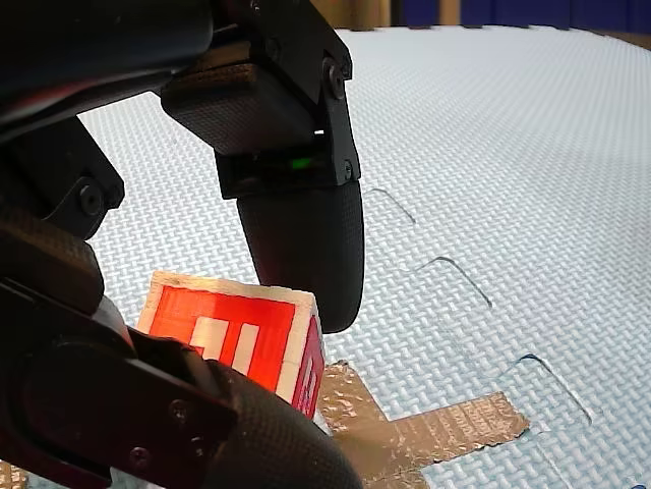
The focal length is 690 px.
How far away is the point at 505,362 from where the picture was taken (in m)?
0.191

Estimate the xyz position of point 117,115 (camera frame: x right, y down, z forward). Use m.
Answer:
(-0.091, -0.086, 0.354)

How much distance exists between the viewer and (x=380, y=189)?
10.83 inches

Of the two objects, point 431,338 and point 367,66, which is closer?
point 431,338

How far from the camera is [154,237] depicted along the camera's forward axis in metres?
0.249

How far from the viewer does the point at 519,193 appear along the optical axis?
0.898 feet

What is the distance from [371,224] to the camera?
0.253 metres

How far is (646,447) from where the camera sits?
0.156 metres

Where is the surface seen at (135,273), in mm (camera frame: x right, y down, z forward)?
(-51, -1, 231)

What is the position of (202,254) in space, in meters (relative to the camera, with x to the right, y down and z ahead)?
(-0.029, -0.007, 0.238)

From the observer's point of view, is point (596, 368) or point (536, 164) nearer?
point (596, 368)

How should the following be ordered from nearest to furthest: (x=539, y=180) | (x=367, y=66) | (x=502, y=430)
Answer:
1. (x=502, y=430)
2. (x=539, y=180)
3. (x=367, y=66)

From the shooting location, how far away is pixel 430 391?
181 mm

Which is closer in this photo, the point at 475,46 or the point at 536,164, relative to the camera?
the point at 536,164

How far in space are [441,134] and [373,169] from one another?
5.6cm

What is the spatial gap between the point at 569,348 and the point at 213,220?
0.451 ft

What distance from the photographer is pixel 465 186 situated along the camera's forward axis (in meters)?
0.278

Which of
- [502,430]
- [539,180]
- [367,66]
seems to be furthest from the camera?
[367,66]

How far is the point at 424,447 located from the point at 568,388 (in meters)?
0.051

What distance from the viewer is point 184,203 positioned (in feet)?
0.886

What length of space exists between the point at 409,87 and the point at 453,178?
0.386 ft

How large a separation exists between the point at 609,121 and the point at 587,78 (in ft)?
0.257

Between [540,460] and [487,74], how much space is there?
1.005ft
